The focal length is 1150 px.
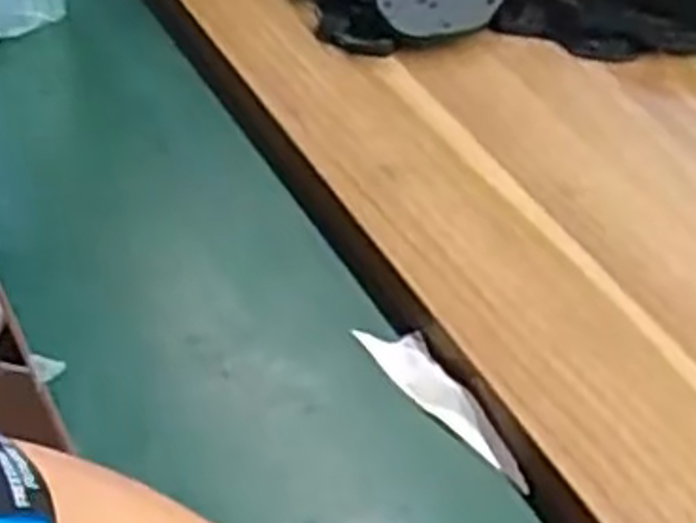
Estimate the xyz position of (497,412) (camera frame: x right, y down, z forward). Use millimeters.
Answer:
(66, 68, 545)

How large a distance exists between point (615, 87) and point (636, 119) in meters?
0.033

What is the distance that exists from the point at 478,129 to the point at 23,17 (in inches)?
11.84

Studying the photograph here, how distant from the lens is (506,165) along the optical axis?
2.083ft

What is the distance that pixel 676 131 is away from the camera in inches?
26.43

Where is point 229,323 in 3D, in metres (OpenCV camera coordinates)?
(-0.060, 0.031, 0.578)

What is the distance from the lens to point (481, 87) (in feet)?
2.228

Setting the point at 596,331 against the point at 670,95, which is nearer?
the point at 596,331

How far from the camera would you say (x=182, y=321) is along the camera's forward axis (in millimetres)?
575

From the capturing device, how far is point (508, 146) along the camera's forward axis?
64.6 centimetres

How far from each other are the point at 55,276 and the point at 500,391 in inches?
9.15

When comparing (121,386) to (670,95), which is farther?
(670,95)

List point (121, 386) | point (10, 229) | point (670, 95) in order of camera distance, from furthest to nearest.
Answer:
point (670, 95) → point (10, 229) → point (121, 386)

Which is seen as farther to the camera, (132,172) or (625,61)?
(625,61)

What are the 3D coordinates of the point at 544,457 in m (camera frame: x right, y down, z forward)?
(0.083, 0.084, 0.520)

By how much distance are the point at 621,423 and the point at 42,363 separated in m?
0.273

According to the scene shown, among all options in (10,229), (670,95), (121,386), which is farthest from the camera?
(670,95)

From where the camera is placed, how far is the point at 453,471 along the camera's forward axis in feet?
1.745

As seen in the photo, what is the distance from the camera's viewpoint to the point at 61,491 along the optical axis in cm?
37.5

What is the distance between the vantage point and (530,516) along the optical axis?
52.0 centimetres

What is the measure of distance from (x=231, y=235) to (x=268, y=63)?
0.128 metres

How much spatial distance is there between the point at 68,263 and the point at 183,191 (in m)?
0.079

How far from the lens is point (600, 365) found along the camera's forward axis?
55.5cm
